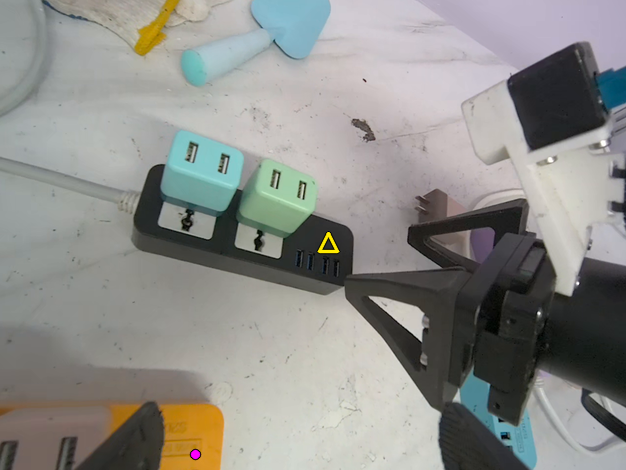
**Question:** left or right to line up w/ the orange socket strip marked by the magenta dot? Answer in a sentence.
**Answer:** That's left.

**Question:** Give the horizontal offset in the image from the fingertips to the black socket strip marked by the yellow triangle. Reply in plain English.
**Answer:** 19 millimetres to the right to line up with the black socket strip marked by the yellow triangle.

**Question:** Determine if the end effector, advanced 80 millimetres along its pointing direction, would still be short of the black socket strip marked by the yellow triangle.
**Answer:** yes

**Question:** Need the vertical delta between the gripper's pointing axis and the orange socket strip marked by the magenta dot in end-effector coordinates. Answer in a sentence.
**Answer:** Offset is 92 millimetres down.

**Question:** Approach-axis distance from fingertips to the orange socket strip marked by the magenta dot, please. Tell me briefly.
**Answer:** 50 millimetres forward.

